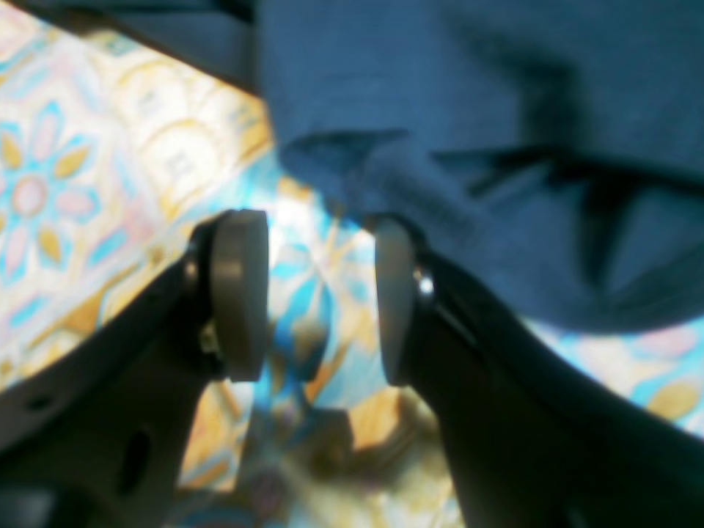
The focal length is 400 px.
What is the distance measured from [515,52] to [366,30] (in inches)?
1.57

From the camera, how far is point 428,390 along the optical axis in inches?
3.57

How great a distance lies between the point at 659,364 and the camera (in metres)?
0.12

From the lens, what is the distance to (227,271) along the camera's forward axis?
8.4cm

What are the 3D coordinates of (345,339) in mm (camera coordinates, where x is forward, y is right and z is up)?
(132, -2, -25)

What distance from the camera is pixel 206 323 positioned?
0.09 meters

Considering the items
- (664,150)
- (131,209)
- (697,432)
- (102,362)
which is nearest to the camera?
(102,362)

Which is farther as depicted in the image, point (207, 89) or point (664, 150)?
point (207, 89)

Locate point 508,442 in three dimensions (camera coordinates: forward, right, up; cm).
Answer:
(6.6, 2.4, -2.8)

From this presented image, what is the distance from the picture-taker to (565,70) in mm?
106

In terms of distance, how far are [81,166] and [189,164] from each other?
0.05 meters

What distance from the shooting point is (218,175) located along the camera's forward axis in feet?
0.47

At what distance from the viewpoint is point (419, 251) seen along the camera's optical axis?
91 millimetres

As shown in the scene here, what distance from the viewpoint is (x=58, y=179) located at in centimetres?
14.8

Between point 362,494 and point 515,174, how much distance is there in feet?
0.36

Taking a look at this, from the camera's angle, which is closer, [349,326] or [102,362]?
[102,362]

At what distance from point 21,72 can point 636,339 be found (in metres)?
0.24

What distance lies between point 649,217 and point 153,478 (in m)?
0.13

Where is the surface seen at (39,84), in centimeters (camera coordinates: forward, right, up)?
(15.3, -12.9, 7.4)

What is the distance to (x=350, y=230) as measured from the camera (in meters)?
0.14

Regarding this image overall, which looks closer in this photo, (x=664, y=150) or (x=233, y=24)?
(x=664, y=150)

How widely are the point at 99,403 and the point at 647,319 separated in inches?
5.23

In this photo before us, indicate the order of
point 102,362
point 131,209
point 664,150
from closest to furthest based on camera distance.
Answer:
point 102,362 < point 664,150 < point 131,209
